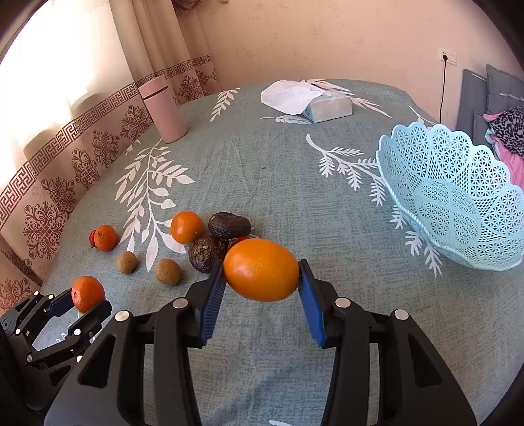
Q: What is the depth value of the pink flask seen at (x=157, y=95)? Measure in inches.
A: 13.1 in or so.
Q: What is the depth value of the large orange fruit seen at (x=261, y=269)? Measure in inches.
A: 3.9 in or so.
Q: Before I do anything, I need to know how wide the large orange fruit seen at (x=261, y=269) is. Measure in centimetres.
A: 4.0 cm
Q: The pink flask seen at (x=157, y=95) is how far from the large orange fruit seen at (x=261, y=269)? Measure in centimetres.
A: Roughly 42.7 cm in a straight line.
